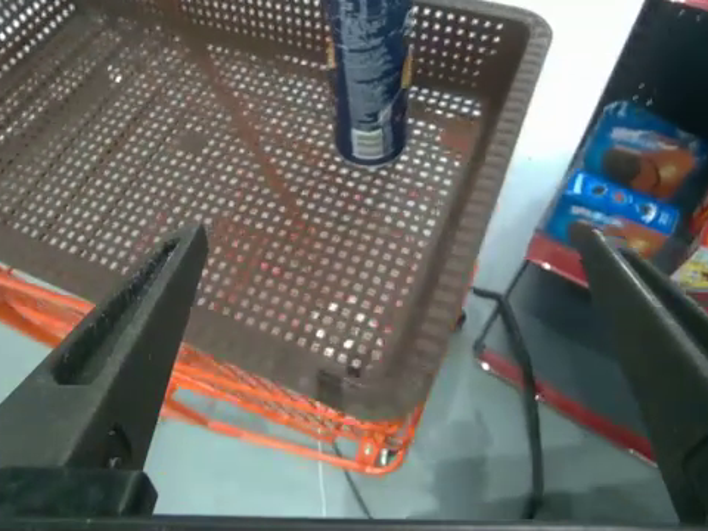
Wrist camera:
In the real scene, the spot at <140, 173> and the spot at <133, 245> are separated by 7.6 centimetres, point to point.
Between the spot at <34, 394> and the spot at <185, 201>, the one that lies farther from the camera is the spot at <185, 201>.
Of the spot at <651, 376> and the spot at <3, 142>, the lower depth value goes to the spot at <651, 376>.
From where the picture was taken, the spot at <133, 245> is about 39.4 centimetres away.
From the viewpoint of this photo, the spot at <345, 180> is 41.3 centimetres away.
The distance from the camera to the spot at <140, 173> is 43.1 centimetres.
